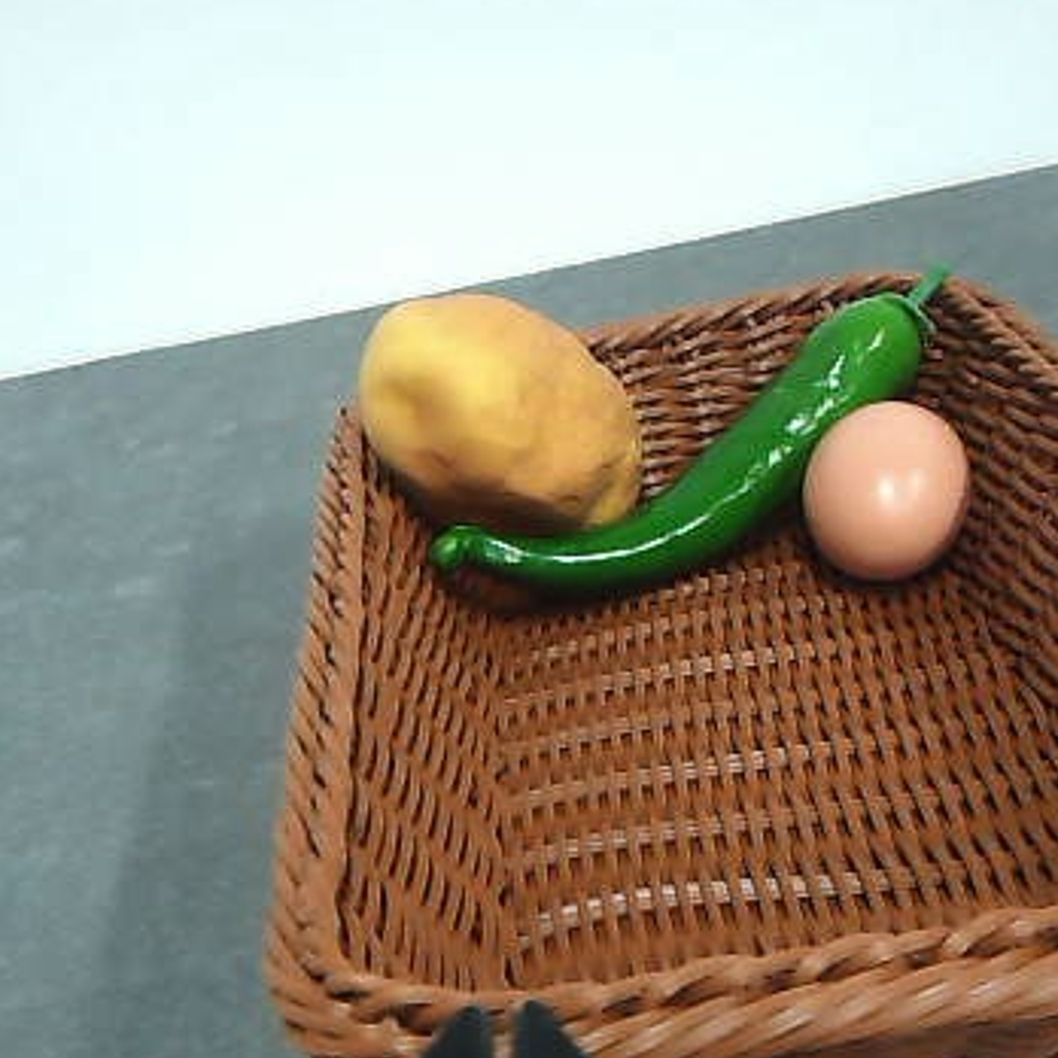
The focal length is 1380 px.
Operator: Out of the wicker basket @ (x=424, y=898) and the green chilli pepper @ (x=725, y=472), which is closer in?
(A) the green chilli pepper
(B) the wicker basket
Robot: B
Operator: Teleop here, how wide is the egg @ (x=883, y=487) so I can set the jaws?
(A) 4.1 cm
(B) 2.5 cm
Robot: A
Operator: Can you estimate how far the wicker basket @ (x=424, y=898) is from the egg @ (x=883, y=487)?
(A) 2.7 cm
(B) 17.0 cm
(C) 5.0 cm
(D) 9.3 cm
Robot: B
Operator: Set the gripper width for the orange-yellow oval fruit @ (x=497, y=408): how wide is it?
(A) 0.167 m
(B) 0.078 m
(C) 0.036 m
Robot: B
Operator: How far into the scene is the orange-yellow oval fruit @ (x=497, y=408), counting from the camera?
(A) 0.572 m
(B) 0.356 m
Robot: B
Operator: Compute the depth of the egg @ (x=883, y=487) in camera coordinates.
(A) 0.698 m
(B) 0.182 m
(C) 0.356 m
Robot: C
